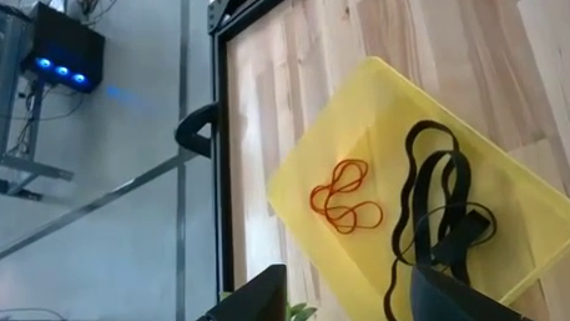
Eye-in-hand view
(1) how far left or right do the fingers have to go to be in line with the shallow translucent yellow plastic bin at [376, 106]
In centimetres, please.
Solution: Probably 5 cm to the right.
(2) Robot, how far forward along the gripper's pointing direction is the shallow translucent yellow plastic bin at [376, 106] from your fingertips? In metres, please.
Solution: Looks like 0.36 m.
